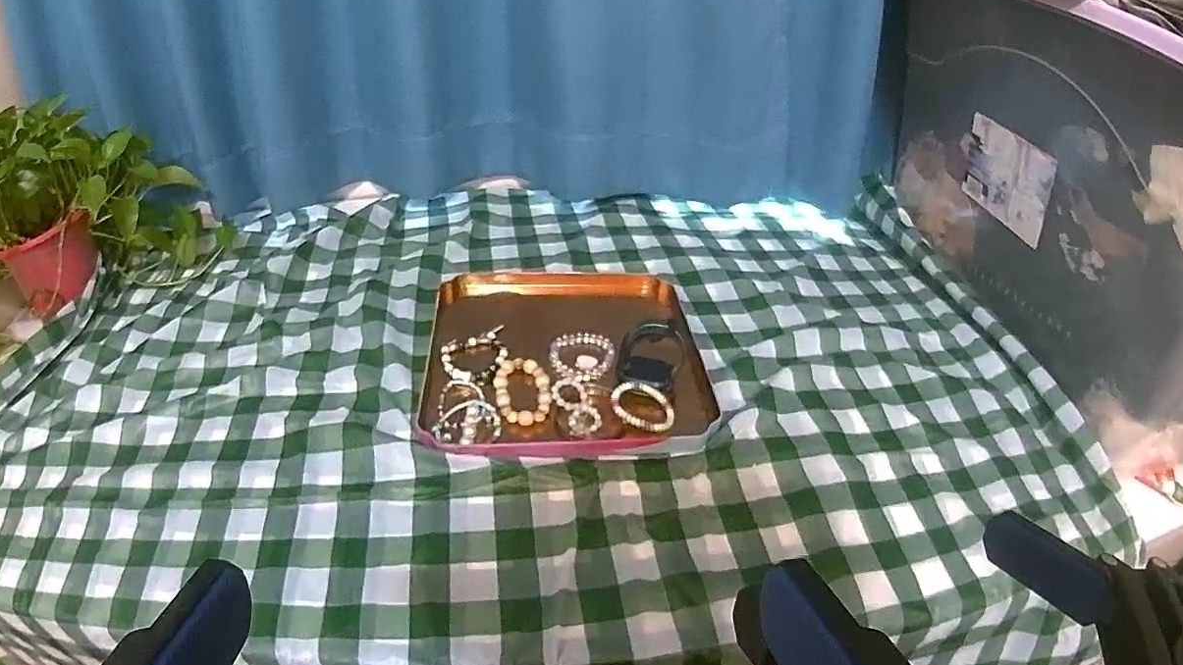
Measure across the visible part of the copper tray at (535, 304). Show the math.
Actual span ≈ 26.2 cm
Edges: (426, 362), (703, 367)
Span in pixels = sqrt((703 - 426)^2 + (367 - 362)^2) = 277 px
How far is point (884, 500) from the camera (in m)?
0.419
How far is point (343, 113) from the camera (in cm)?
76.6
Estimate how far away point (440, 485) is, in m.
0.459
